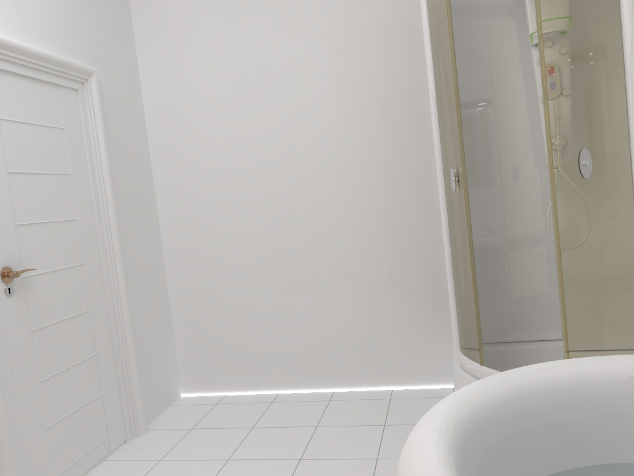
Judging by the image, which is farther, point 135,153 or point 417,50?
point 135,153

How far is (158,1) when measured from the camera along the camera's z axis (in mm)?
3171

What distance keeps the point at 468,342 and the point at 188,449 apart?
1402mm

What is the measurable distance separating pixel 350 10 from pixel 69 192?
67.4 inches

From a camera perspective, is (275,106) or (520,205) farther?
(275,106)

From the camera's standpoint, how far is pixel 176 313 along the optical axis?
3.33 m

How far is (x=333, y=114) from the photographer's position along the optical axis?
3016 millimetres

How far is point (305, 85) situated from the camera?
3.03 m

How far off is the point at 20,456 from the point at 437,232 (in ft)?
7.06

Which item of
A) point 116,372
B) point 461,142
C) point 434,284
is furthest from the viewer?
point 434,284

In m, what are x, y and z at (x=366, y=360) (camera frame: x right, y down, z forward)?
(0.28, 0.69, 3.10)

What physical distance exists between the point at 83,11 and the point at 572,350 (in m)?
2.72

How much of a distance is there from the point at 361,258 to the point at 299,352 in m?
0.67

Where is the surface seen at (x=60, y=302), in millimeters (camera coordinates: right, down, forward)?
(-1117, 282, 2391)

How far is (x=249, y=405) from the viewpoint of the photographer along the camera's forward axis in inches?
122

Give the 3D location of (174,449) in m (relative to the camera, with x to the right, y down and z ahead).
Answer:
(-0.68, 1.01, 2.62)

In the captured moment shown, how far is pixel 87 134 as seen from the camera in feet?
8.76

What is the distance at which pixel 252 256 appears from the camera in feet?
10.5

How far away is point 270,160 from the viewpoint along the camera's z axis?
3.12 metres

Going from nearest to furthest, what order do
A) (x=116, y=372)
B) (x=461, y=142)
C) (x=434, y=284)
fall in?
(x=461, y=142) → (x=116, y=372) → (x=434, y=284)

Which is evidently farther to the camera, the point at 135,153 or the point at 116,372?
the point at 135,153

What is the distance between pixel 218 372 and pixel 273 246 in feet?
2.76

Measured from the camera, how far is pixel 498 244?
287 centimetres
